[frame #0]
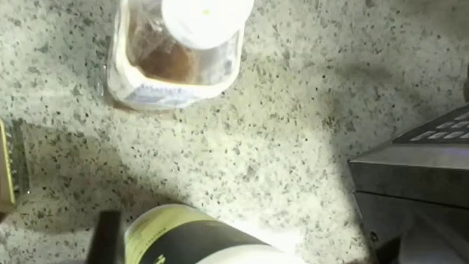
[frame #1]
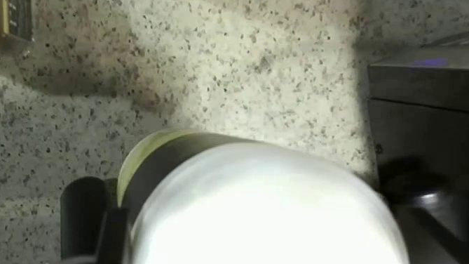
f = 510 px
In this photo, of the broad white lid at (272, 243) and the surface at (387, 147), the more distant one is the surface at (387, 147).
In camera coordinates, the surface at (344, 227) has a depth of 6.2 inches.
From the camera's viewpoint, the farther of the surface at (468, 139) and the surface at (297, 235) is the surface at (468, 139).
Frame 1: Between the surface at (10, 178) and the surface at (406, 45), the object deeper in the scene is the surface at (406, 45).
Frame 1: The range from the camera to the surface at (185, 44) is 15.4 inches.
